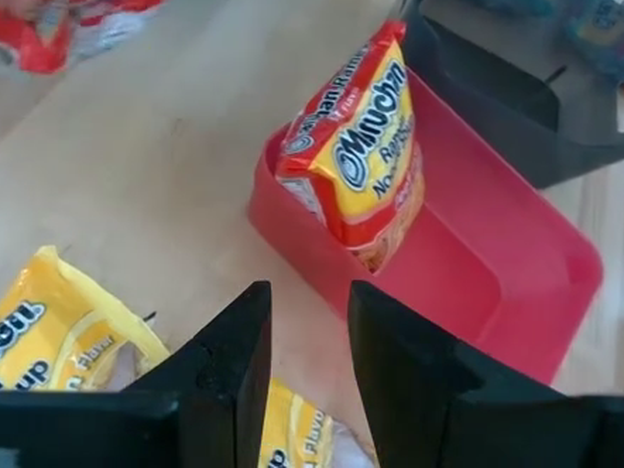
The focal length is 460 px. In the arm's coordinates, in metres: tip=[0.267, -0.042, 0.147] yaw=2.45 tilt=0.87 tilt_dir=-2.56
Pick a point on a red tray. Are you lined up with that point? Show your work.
Red tray: pixel (494, 269)
Spot straight below the gripper: (188, 379)
Gap right in the picture ≈ 0.209 m
Gap up in the picture ≈ 0.081 m
Picture right, in the arm's axes = (cos(yaw), sin(yaw)) = (cos(2.45), sin(2.45)) = (-0.770, 0.638)
Picture up, in the arm's axes = (-sin(yaw), cos(yaw)) = (-0.638, -0.770)
Move = gap right * picture right + gap up * picture up = 0.209 * (-0.770, 0.638) + 0.081 * (-0.638, -0.770) = (-0.213, 0.071) m
Goal = tip + move = (0.267, -0.042) + (-0.213, 0.071) = (0.054, 0.029) m
Distance to move = sqrt((-0.213)^2 + 0.071^2) = 0.225 m
Lined up (within 0.02 m)? 0.225 >= 0.02, so no
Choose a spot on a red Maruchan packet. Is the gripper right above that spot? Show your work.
Red Maruchan packet: pixel (348, 170)
Spot straight below the gripper: (188, 379)
Gap right in the picture ≈ 0.047 m
Gap up in the picture ≈ 0.079 m
Picture right, in the arm's axes = (cos(yaw), sin(yaw)) = (cos(2.45), sin(2.45)) = (-0.770, 0.638)
Picture up, in the arm's axes = (-sin(yaw), cos(yaw)) = (-0.638, -0.770)
Move = gap right * picture right + gap up * picture up = 0.047 * (-0.770, 0.638) + 0.079 * (-0.638, -0.770) = (-0.087, -0.031) m
Goal = tip + move = (0.267, -0.042) + (-0.087, -0.031) = (0.180, -0.073) m
Distance to move = sqrt((-0.087)^2 + (-0.031)^2) = 0.092 m
Lined up (within 0.02 m)? 0.092 >= 0.02, so no
